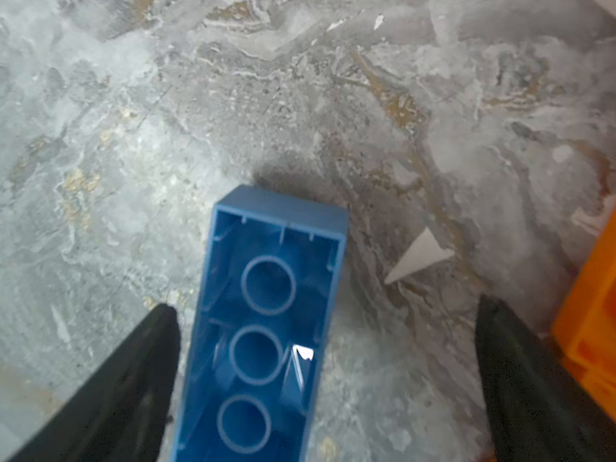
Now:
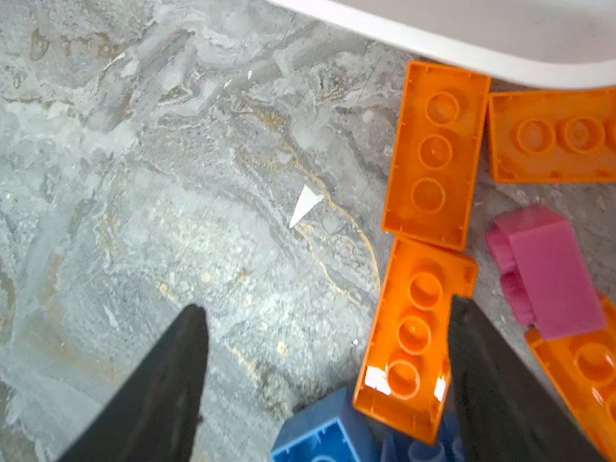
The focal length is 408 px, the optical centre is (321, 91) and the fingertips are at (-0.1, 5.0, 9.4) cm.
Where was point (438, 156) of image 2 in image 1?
out of view
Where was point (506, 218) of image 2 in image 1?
out of view
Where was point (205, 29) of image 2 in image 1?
out of view
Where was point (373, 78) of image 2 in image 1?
[590, 96]
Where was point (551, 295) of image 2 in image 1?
out of view
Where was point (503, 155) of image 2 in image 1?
out of view
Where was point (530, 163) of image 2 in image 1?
out of view
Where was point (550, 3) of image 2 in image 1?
out of view
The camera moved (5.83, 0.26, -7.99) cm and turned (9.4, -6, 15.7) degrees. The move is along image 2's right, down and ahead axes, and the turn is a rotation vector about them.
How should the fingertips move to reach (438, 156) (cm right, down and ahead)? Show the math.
In image 1: out of view, so can't triangulate
Depth by eye ≈ 15.9 cm
Right of the camera = (x - centre x) · depth / focal length = (438 - 321) · 15.9 / 408 = 4.6 cm
Down from the camera = (y - centre y) · depth / focal length = (156 - 91) · 15.9 / 408 = 2.5 cm
Offset = (right, down, depth) - fingertips = (4.6, 2.5, 15.9) - (-0.1, 5.0, 9.4) = (4.7, -2.5, 6.5) cm
Between the fingers? no
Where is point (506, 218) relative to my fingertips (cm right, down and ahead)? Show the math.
In image 1: out of view, so can't triangulate
Depth by eye ≈ 15.5 cm
Right of the camera ≈ 7.1 cm
Down from the camera ≈ 4.5 cm
Offset = (right, down, depth) - fingertips = (7.1, 4.5, 15.5) - (-0.1, 5.0, 9.4) = (7.2, -0.5, 6.1) cm
Between the fingers? no
